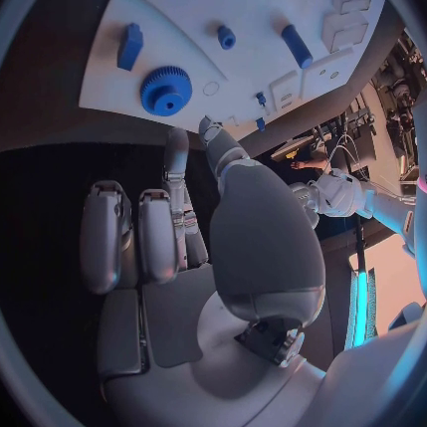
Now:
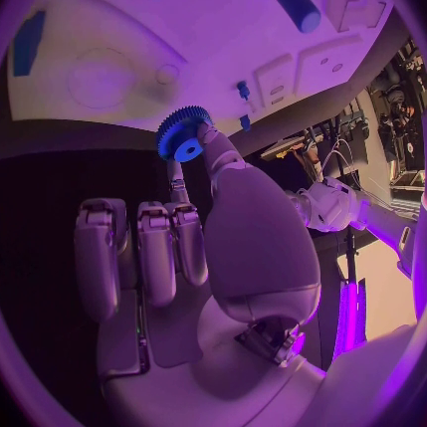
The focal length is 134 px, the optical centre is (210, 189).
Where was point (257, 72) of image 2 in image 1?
[271, 85]
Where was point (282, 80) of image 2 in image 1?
[290, 89]
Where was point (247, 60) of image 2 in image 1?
[265, 78]
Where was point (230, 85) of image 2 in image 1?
[251, 95]
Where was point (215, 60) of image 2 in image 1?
[244, 79]
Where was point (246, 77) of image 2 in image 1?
[263, 89]
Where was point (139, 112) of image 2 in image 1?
[185, 115]
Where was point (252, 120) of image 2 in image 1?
[266, 122]
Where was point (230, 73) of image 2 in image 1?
[252, 87]
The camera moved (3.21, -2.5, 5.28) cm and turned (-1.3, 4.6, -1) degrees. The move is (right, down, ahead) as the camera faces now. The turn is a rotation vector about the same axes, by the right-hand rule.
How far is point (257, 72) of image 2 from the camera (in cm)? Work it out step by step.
Same point in image 1: (271, 85)
Lens distortion: too large to triangulate
Estimated depth ~ 13.8 cm
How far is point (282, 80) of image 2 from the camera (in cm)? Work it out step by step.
Same point in image 1: (290, 89)
Lens distortion: too large to triangulate
Estimated depth ~ 15.3 cm
